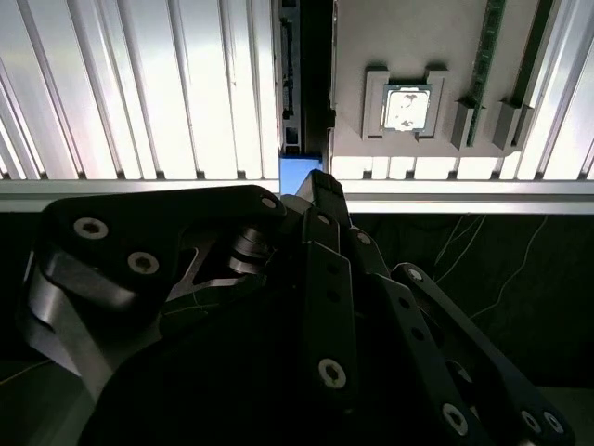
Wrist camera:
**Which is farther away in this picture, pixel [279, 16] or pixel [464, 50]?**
pixel [464, 50]

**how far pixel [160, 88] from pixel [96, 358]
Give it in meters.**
0.296

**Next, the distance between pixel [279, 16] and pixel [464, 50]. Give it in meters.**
0.197

